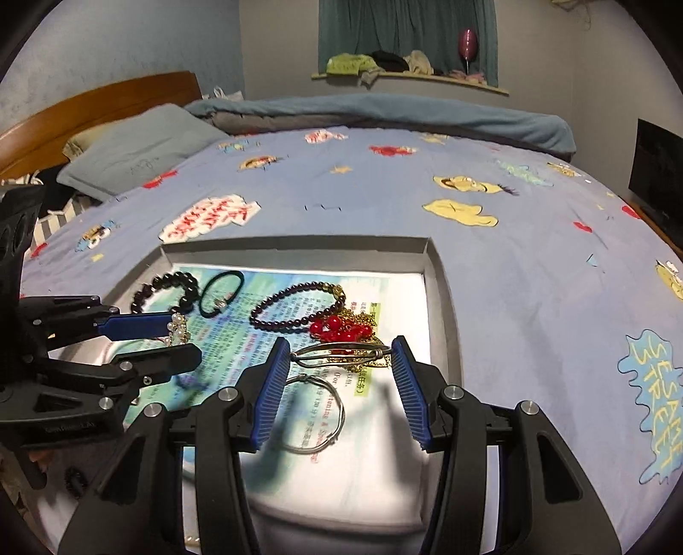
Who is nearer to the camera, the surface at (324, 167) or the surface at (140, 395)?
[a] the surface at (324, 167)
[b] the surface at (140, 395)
[b] the surface at (140, 395)

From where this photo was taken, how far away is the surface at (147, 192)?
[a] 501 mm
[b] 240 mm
[a] 501 mm

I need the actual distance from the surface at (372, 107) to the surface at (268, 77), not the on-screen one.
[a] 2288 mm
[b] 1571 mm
[b] 1571 mm

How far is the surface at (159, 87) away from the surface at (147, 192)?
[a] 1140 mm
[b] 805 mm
[a] 1140 mm

